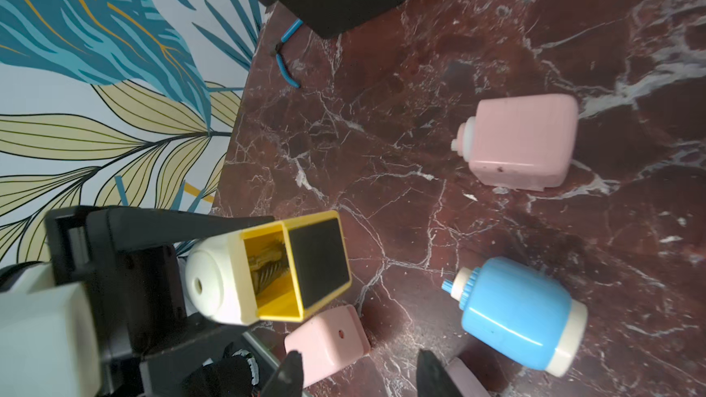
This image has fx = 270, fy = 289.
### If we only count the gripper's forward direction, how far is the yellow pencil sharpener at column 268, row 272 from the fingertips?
Estimated 7.7 cm.

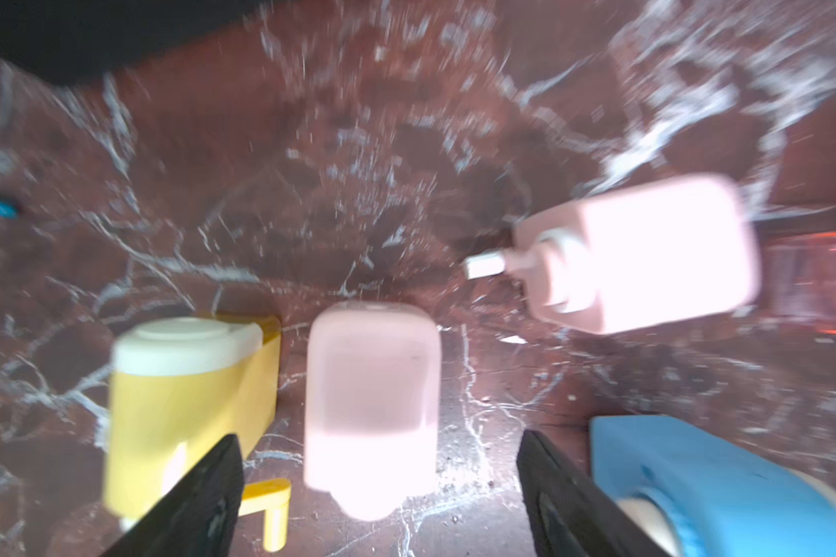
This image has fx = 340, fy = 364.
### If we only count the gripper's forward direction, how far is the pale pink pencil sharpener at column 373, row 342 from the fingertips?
Estimated 3.9 cm.

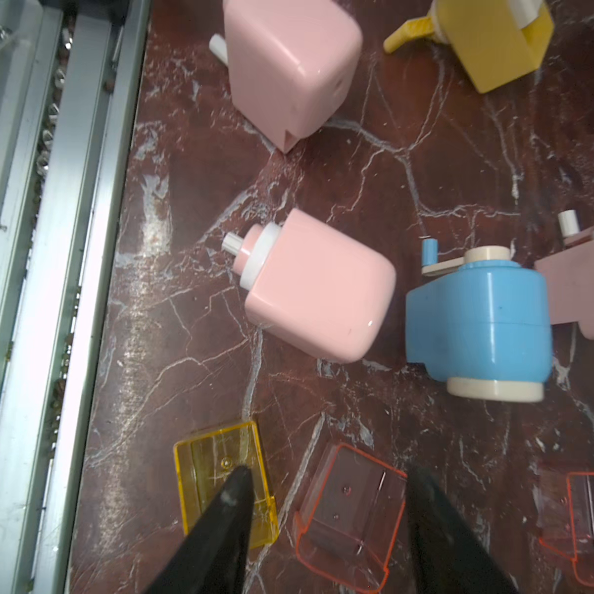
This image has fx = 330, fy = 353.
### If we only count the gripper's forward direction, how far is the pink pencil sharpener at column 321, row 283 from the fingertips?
Estimated 8.0 cm.

